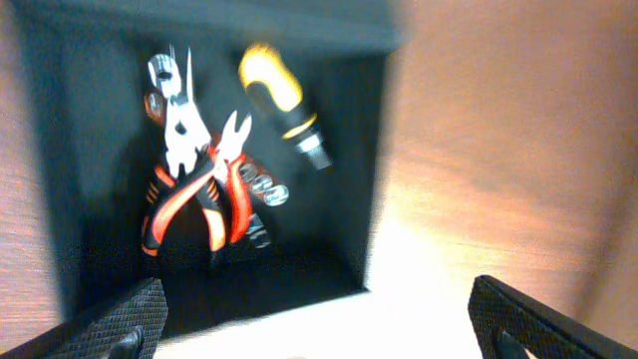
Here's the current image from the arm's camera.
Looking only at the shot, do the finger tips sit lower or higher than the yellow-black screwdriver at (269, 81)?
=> Lower
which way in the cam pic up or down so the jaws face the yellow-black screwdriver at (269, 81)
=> Up
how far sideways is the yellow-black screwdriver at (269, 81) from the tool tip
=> Left 3.5 centimeters
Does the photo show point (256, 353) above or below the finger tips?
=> Below
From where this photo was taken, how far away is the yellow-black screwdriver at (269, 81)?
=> 22.5 centimeters
